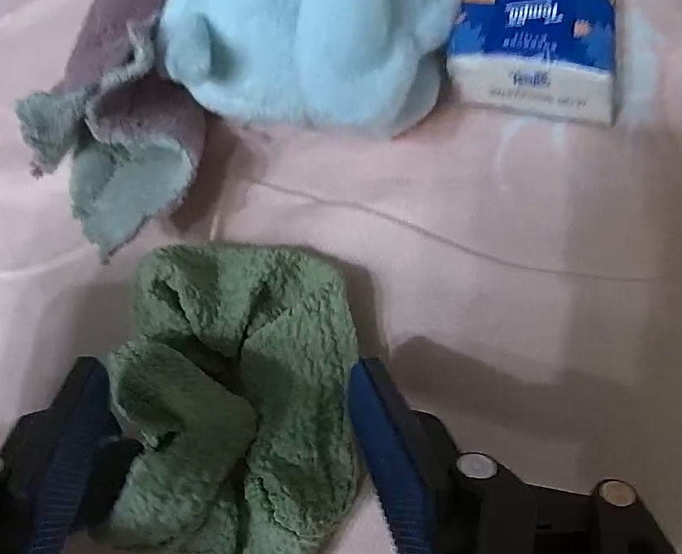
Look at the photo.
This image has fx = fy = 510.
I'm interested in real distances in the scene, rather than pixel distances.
How much distance lies between point (348, 224) and point (199, 94), point to point? A rough figure will do. -> roughly 6 cm
Is point (199, 94) or point (432, 121) the nearer one? -> point (199, 94)
How far is point (97, 150) from point (504, 373)? A rough figure will do. -> roughly 16 cm
